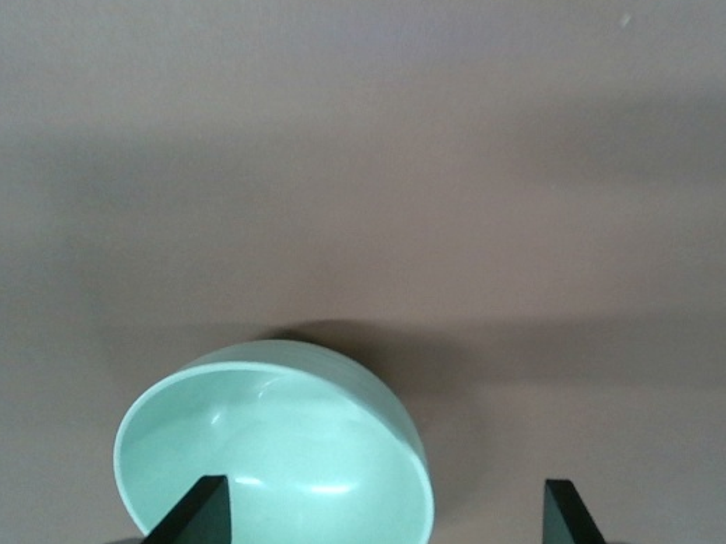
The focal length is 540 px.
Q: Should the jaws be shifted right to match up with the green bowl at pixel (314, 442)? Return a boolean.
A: False
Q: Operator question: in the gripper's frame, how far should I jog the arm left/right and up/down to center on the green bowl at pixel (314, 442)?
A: Left 5cm, then down 3cm.
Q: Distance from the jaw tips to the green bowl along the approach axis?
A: 11cm.
